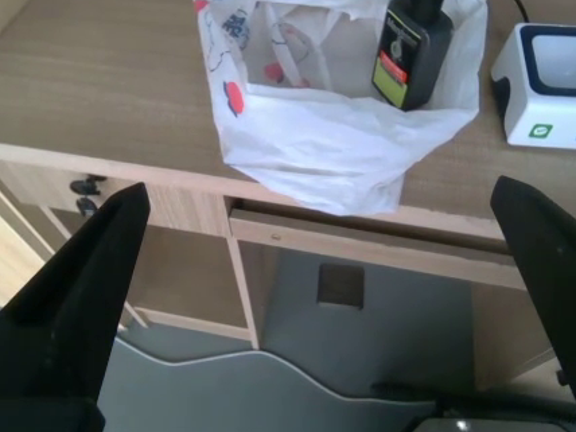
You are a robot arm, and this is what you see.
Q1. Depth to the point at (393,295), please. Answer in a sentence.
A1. In this image, the depth of the point at (393,295) is roughly 111.8 centimetres.

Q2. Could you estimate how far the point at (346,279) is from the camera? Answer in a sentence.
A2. The point at (346,279) sits 111.4 centimetres from the camera.

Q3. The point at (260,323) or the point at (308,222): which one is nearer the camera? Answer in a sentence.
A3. For the point at (260,323) versus the point at (308,222), closer to the camera is the point at (308,222).

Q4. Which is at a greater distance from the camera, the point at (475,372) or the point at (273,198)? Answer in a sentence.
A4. Out of the point at (475,372) and the point at (273,198), the one further from the camera is the point at (475,372).

